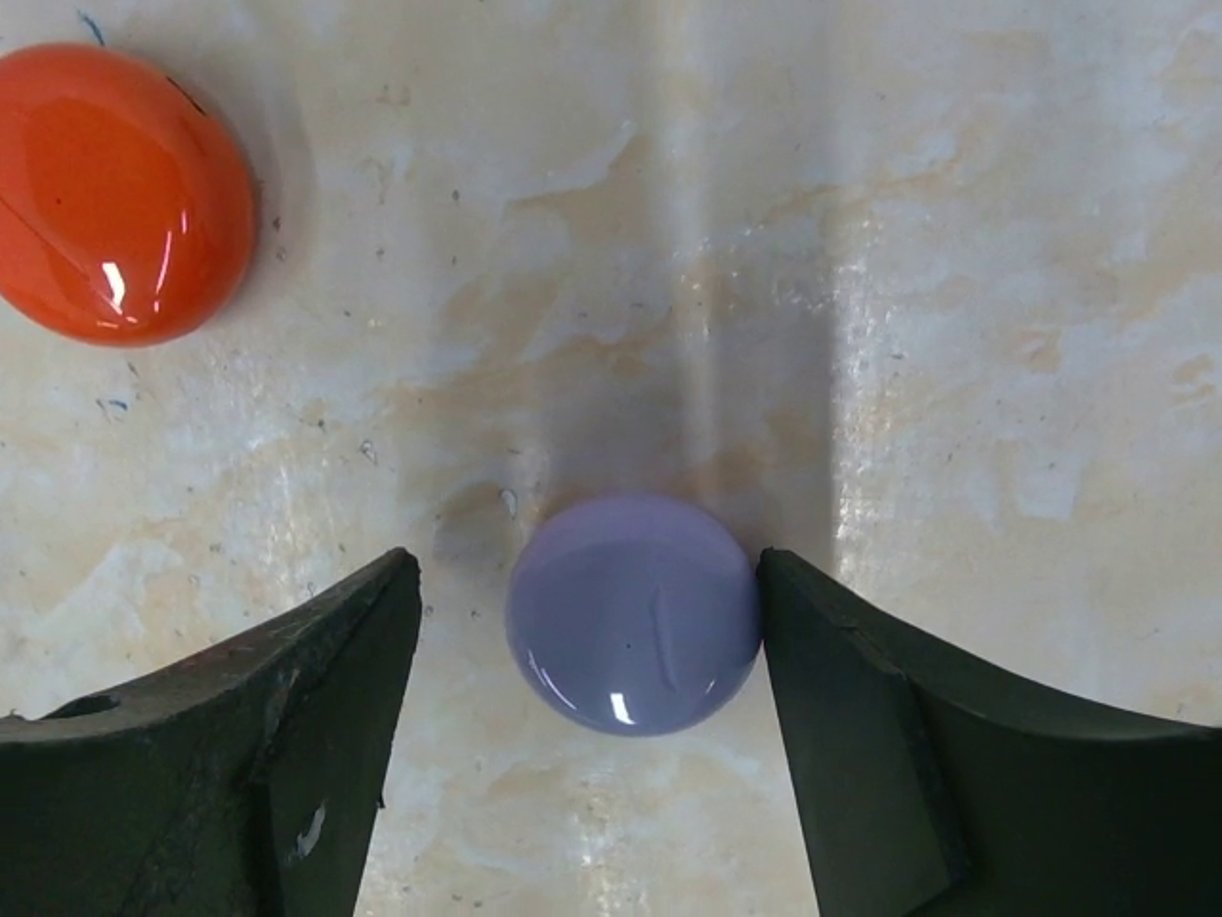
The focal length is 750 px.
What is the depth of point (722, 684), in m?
0.135
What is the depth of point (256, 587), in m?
0.163
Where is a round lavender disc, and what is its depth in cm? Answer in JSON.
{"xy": [634, 606], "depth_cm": 13.1}
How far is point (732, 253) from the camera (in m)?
0.135
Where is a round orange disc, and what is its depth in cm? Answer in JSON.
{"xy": [125, 182], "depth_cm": 11.9}
